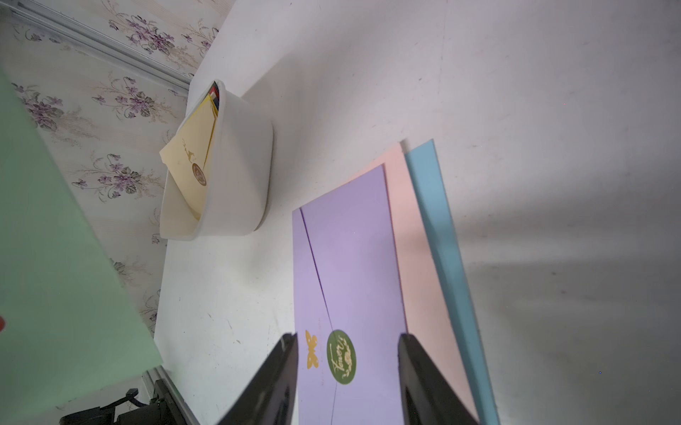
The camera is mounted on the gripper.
Q: I wonder if point 409,327 is further away from the camera than point 527,83. (Y/N)
A: Y
Q: Could you estimate how far point 461,352 is from the camera? Roughly is fine. Answer in a sentence.
A: The distance from the camera to point 461,352 is 115 mm.
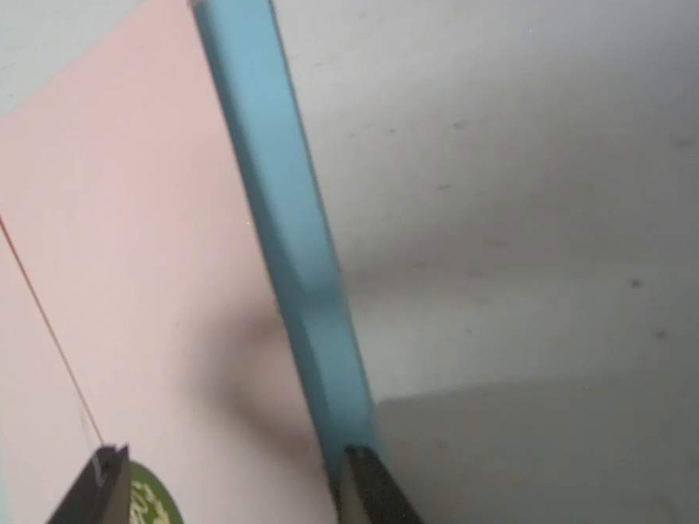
Q: I wonder if point 295,522 is further away from the camera than point 695,159. (Y/N)
A: Y
Q: Could you estimate how far point 586,387 is from the camera? Roughly is fine. Answer in a sentence.
A: The distance from the camera to point 586,387 is 93 mm.
